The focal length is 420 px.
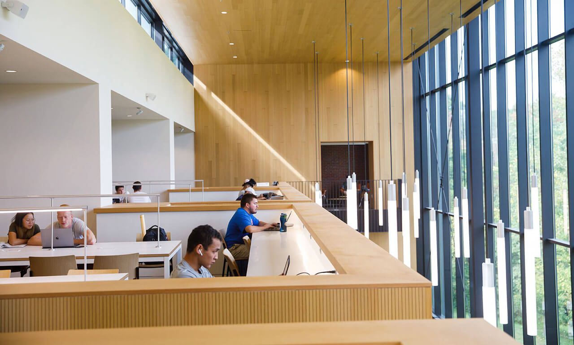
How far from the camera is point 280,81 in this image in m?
11.5

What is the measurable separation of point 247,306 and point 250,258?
195 centimetres

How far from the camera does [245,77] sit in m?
11.4

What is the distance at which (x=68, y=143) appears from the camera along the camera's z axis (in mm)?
4840

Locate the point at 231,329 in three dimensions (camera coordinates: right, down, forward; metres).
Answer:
(-0.14, 0.38, 1.02)

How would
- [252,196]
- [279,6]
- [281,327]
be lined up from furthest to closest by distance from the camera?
1. [279,6]
2. [252,196]
3. [281,327]

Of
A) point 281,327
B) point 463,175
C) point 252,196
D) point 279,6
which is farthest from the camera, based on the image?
point 463,175

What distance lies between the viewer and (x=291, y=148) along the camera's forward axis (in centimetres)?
1145

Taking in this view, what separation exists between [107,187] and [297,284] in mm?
4305

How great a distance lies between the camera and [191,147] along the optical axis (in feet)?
37.5

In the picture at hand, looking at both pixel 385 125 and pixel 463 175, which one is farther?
pixel 385 125

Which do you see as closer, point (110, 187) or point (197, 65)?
point (110, 187)

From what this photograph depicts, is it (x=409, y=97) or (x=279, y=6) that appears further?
(x=409, y=97)

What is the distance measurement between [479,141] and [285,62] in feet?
18.5

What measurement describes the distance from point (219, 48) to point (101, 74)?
495 cm

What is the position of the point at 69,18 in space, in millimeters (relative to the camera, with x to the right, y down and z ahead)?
(-2155, -1524, 4164)

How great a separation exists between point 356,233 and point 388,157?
363 inches

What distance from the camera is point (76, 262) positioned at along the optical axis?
11.6 feet

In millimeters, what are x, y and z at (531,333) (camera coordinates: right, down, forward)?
(1431, 940, 2455)

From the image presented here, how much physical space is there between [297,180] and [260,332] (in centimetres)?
1038

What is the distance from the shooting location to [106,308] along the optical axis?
4.85 ft

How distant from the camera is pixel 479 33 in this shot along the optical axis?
7578 mm

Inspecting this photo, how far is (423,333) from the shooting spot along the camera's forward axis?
3.31 feet
